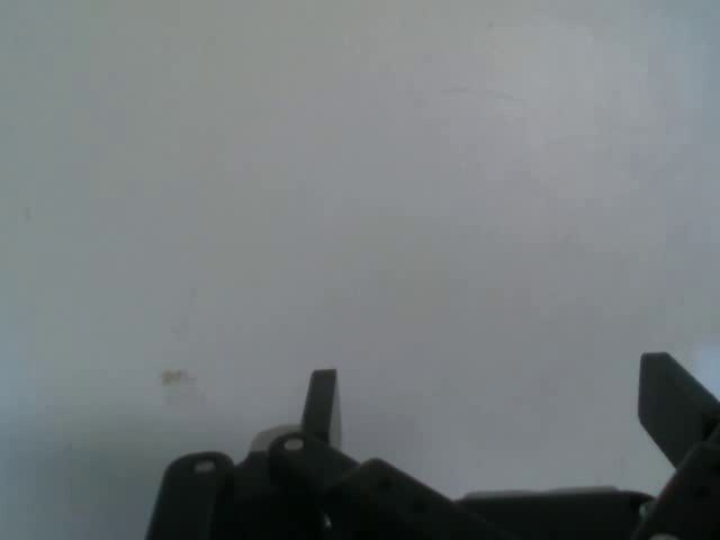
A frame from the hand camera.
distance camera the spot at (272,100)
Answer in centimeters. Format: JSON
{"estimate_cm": 33.1}

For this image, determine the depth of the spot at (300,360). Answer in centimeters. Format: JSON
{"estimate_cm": 34.1}

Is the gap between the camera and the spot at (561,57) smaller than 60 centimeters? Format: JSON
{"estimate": true}

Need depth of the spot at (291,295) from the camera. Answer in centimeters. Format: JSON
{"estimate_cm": 33.8}

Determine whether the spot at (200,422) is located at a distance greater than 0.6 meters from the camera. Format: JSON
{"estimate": false}

